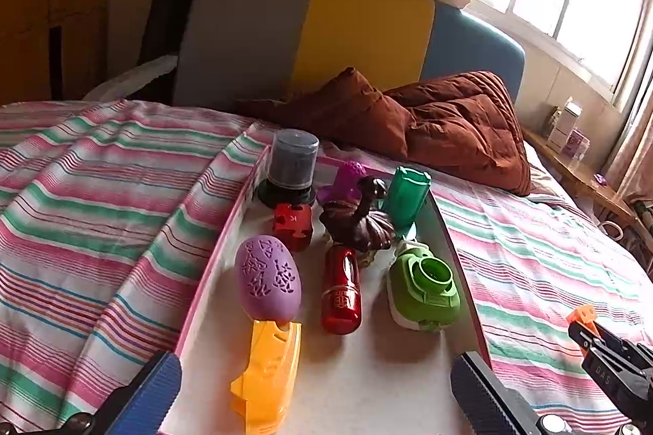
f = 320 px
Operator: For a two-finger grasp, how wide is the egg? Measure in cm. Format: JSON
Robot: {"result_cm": 4.0}
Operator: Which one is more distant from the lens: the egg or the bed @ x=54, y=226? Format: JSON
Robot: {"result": "bed"}
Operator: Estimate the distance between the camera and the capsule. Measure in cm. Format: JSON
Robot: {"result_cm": 21.4}
